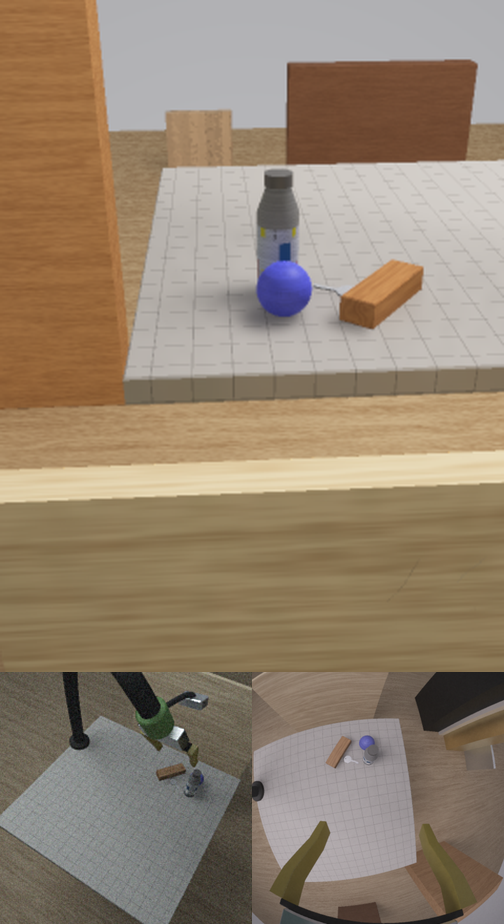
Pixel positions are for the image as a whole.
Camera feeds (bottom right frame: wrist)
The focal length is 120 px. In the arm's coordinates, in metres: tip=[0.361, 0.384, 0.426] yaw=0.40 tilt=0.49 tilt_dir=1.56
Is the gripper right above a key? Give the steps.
Key: pixel (349, 760)
Where the gripper would land: (361, 798)
Offset right in the picture: about -0.049 m
Offset up in the picture: about 0.142 m
Picture right, in the arm's axes = (cos(yaw), sin(yaw)) = (cos(0.40), sin(0.40)) = (0.921, 0.389)
Picture up, in the arm's axes = (-sin(yaw), cos(yaw)) = (-0.389, 0.921)
Move = offset right * picture right + offset up * picture up = -0.049 * (0.921, 0.389) + 0.142 * (-0.389, 0.921) = (-0.100, 0.112) m
Target = tip + move = (0.361, 0.384) + (-0.100, 0.112) = (0.261, 0.496) m
Length of the move = sqrt((-0.100)^2 + 0.112^2) = 0.150 m
Lined up (within 0.02 m)? 0.150 >= 0.02, so no
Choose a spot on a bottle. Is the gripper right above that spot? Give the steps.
Bottle: pixel (370, 756)
Where the gripper would land: (361, 798)
Offset right in the picture: about 0.020 m
Offset up in the picture: about 0.132 m
Picture right, in the arm's axes = (cos(yaw), sin(yaw)) = (cos(0.40), sin(0.40)) = (0.921, 0.389)
Picture up, in the arm's axes = (-sin(yaw), cos(yaw)) = (-0.389, 0.921)
Move = offset right * picture right + offset up * picture up = 0.020 * (0.921, 0.389) + 0.132 * (-0.389, 0.921) = (-0.033, 0.129) m
Target = tip + move = (0.361, 0.384) + (-0.033, 0.129) = (0.328, 0.513) m
Length of the move = sqrt((-0.033)^2 + 0.129^2) = 0.133 m
Lined up (within 0.02 m)? 0.133 >= 0.02, so no
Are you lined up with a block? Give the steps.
Block: pixel (338, 752)
Where the gripper would land: (361, 798)
Offset right in the picture: about -0.087 m
Offset up in the picture: about 0.166 m
Picture right, in the arm's axes = (cos(yaw), sin(yaw)) = (cos(0.40), sin(0.40)) = (0.921, 0.389)
Picture up, in the arm's axes = (-sin(yaw), cos(yaw)) = (-0.389, 0.921)
Move = offset right * picture right + offset up * picture up = -0.087 * (0.921, 0.389) + 0.166 * (-0.389, 0.921) = (-0.145, 0.119) m
Target = tip + move = (0.361, 0.384) + (-0.145, 0.119) = (0.216, 0.503) m
Length of the move = sqrt((-0.145)^2 + 0.119^2) = 0.188 m
Lined up (within 0.02 m)? 0.188 >= 0.02, so no
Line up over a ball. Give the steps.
Ball: pixel (366, 742)
Where the gripper would land: (361, 798)
Offset right in the picture: about 0.007 m
Offset up in the picture: about 0.197 m
Picture right, in the arm's axes = (cos(yaw), sin(yaw)) = (cos(0.40), sin(0.40)) = (0.921, 0.389)
Picture up, in the arm's axes = (-sin(yaw), cos(yaw)) = (-0.389, 0.921)
Move = offset right * picture right + offset up * picture up = 0.007 * (0.921, 0.389) + 0.197 * (-0.389, 0.921) = (-0.070, 0.184) m
Target = tip + move = (0.361, 0.384) + (-0.070, 0.184) = (0.291, 0.568) m
Length of the move = sqrt((-0.070)^2 + 0.184^2) = 0.197 m
Already lined up (within 0.02 m)? 0.197 >= 0.02, so no
